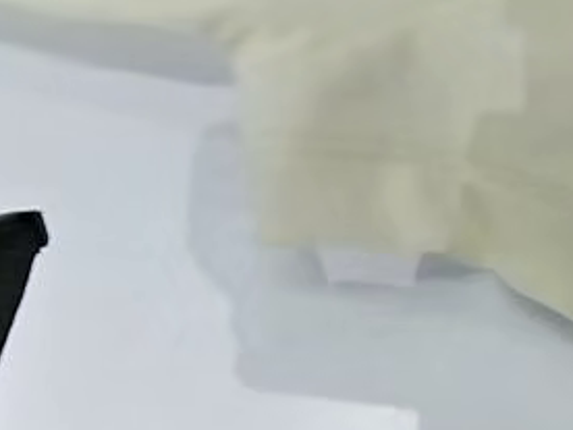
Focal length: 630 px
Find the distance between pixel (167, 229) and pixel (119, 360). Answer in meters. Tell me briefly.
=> distance from pixel (167, 229) to pixel (119, 360) is roughly 0.033 meters
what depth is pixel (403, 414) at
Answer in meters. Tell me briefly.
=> The range from the camera to pixel (403, 414) is 0.136 meters.
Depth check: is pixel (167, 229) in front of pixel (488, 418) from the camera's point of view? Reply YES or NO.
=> NO
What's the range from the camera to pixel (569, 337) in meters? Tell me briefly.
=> Pixel (569, 337) appears at a camera distance of 0.124 meters.
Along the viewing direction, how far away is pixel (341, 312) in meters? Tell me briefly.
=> Pixel (341, 312) sits 0.144 meters from the camera.
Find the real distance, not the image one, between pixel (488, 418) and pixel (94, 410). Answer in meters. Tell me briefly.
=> The distance of pixel (488, 418) from pixel (94, 410) is about 0.094 meters.
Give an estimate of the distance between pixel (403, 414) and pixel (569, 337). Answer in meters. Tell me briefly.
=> The vector from pixel (403, 414) to pixel (569, 337) has a length of 0.040 meters.
